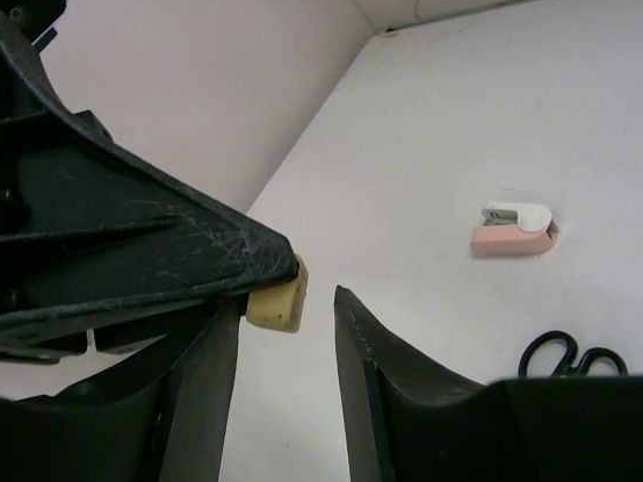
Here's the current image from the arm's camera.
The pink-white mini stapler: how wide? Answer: 41 millimetres
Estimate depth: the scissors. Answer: 293 millimetres
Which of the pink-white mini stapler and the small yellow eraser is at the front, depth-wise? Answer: The small yellow eraser
